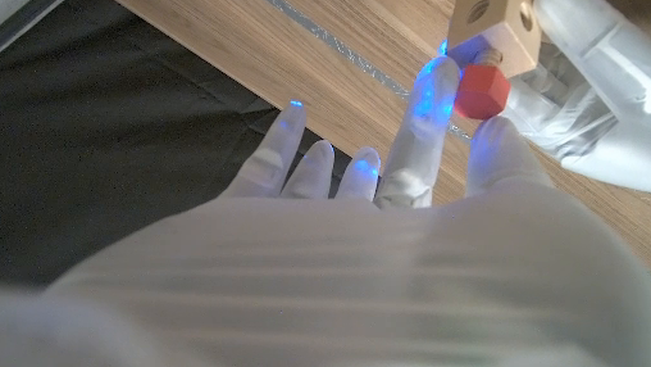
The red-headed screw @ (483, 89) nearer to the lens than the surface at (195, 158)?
Yes
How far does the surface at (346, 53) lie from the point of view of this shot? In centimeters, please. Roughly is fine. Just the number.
37
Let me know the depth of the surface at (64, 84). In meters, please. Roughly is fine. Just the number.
0.53
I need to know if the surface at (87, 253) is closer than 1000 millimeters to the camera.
Yes
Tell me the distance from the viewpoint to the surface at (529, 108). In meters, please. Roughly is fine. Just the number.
0.16
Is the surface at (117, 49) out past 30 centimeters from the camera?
Yes
